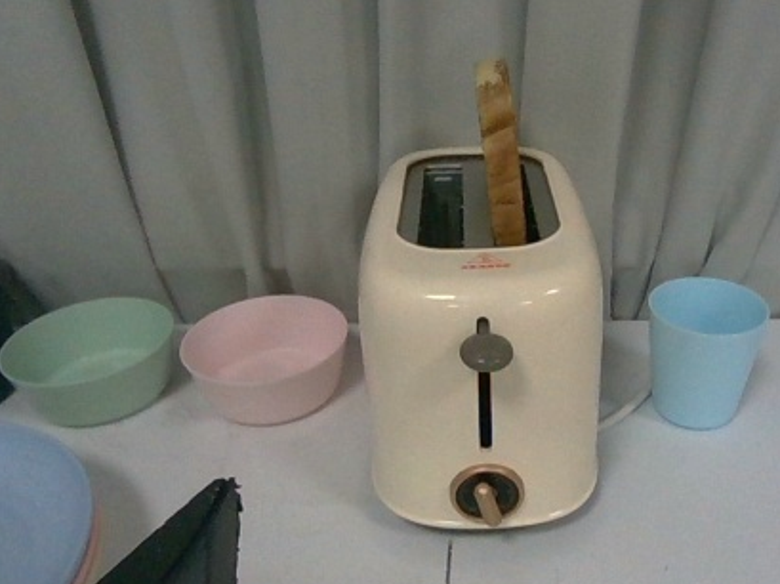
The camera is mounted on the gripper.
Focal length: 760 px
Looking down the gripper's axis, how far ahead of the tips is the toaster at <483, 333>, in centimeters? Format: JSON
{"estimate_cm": 22.8}
